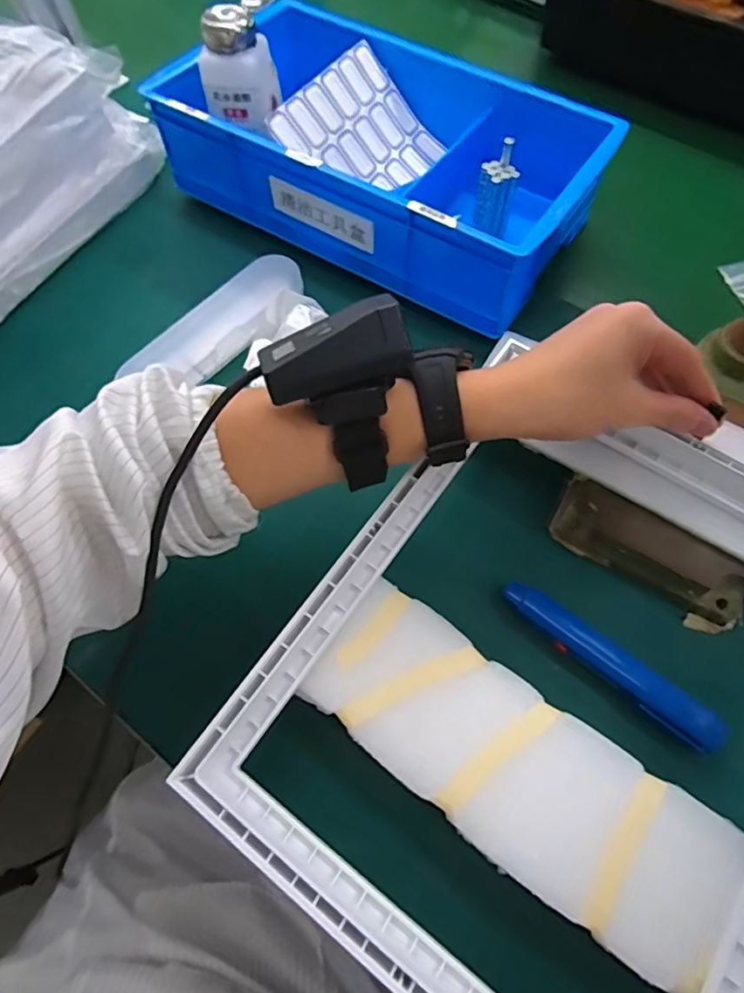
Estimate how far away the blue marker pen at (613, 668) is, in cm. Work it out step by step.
Edges: (507, 584), (722, 746)
Actual size across the line of sight ~ 16.4 cm
Apparent size = sqrt((722 - 507)**2 + (746 - 584)**2) = 269 px
Focal length ~ 560 px
Depth = focal length * actual size / apparent size = 560 * 16.4 / 269 = 34.1 cm
